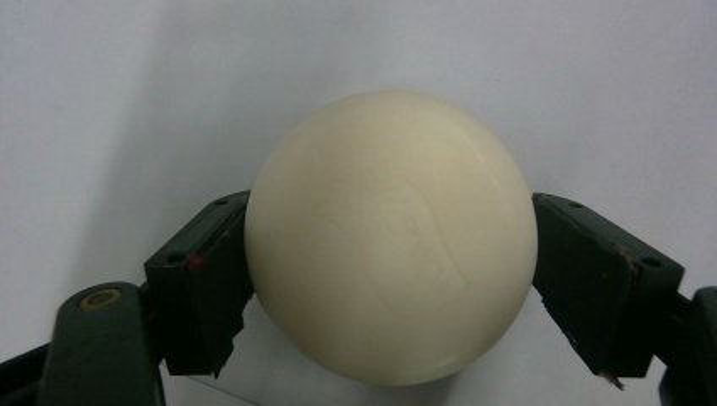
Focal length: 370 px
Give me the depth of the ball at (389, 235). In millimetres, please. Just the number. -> 67
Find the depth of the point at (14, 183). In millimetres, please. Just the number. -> 118
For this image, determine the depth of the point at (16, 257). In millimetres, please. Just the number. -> 119
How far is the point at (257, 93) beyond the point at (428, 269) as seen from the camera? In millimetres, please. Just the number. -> 47
